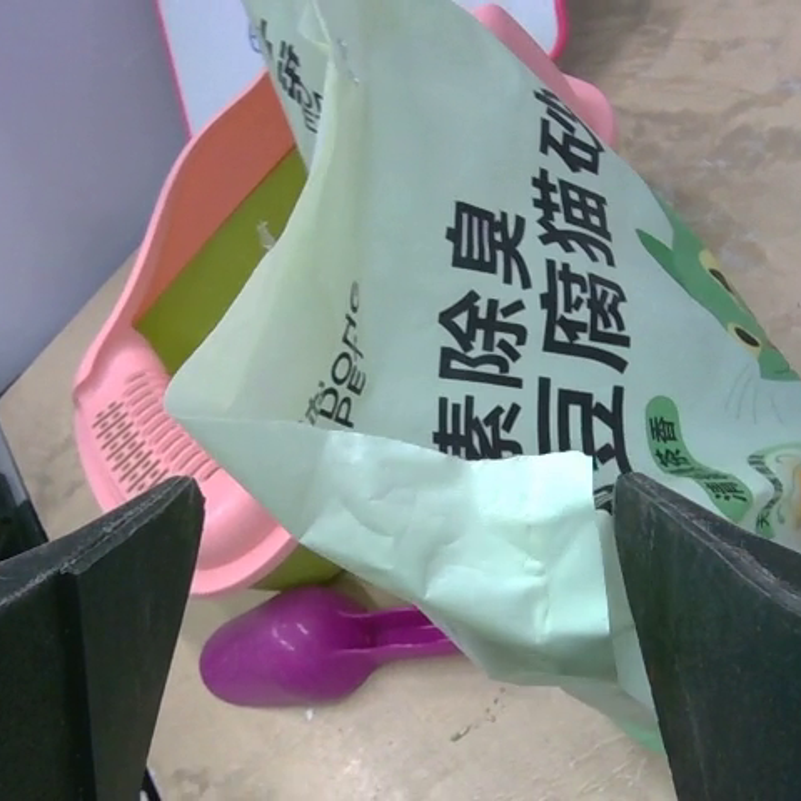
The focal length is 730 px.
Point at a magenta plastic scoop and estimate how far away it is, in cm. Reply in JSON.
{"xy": [292, 654], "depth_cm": 36.2}
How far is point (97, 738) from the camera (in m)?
0.099
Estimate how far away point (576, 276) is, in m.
0.204
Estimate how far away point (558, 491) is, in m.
0.119
